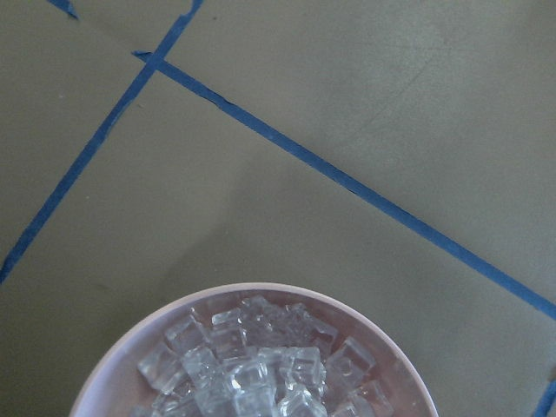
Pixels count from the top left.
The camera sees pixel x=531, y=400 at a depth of 12.2 inches.
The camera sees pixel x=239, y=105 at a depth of 12.9 inches.
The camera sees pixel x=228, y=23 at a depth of 13.1 inches.
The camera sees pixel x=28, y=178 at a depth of 12.5 inches.
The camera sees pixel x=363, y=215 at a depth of 12.6 inches.
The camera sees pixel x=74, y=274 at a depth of 12.2 inches.
